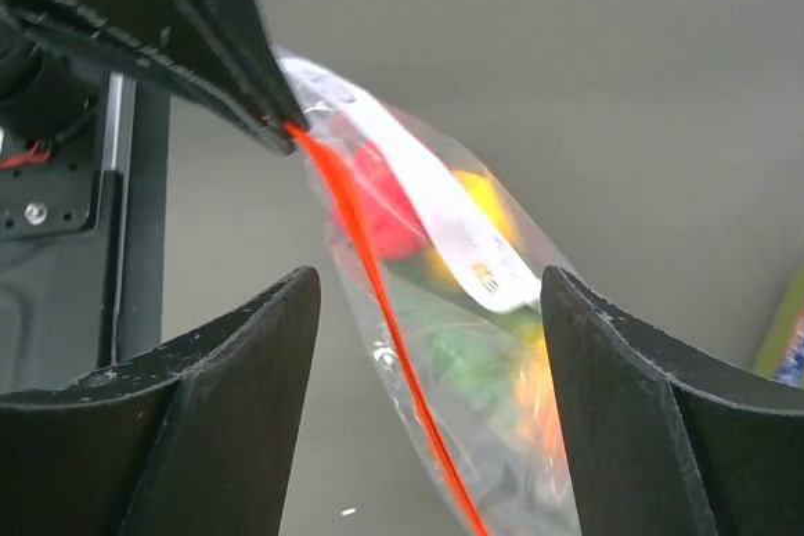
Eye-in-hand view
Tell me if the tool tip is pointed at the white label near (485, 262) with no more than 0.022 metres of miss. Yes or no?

no

